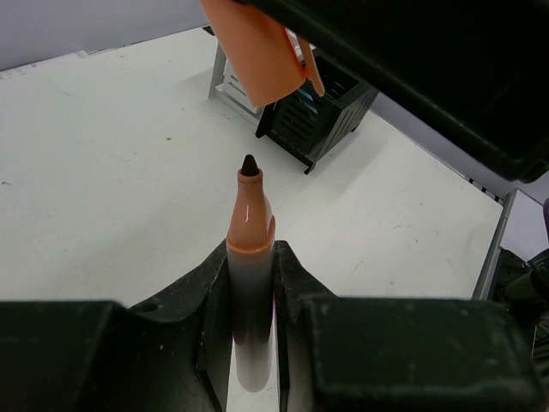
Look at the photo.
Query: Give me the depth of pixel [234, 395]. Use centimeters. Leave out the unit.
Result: 33
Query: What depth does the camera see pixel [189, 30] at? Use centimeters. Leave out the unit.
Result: 69
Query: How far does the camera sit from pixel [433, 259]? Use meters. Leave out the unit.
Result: 0.51
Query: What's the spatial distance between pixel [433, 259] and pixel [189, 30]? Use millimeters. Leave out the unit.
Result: 631
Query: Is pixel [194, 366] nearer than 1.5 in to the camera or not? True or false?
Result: false
